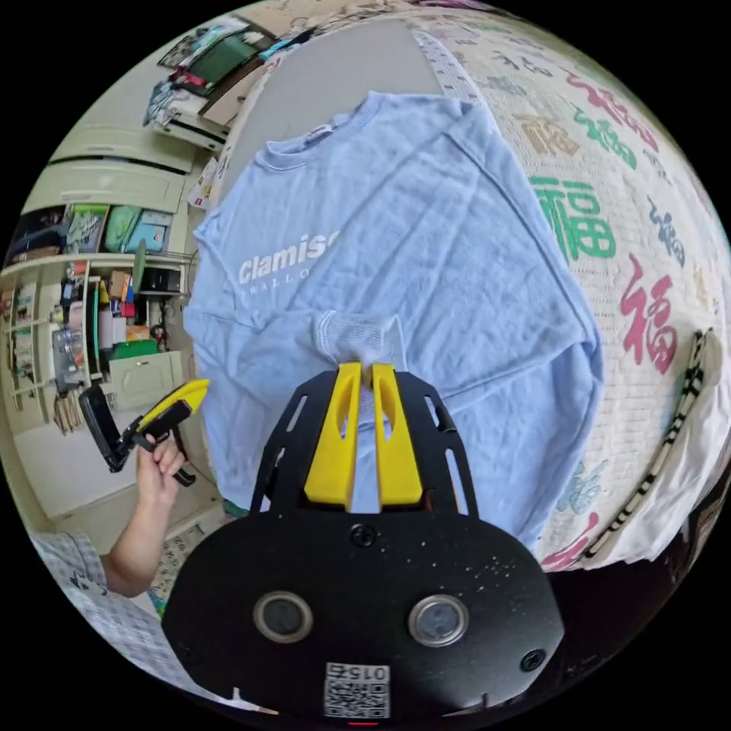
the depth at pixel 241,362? Roughly 31.3cm.
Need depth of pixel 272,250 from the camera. Roughly 25.4cm.
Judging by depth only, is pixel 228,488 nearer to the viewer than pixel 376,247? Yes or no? No.
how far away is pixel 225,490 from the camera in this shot Roughly 42.0cm.
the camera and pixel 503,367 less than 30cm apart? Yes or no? Yes.
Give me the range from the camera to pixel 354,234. Roughly 20.6cm.
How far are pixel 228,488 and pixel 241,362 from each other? Roughly 34.0cm.
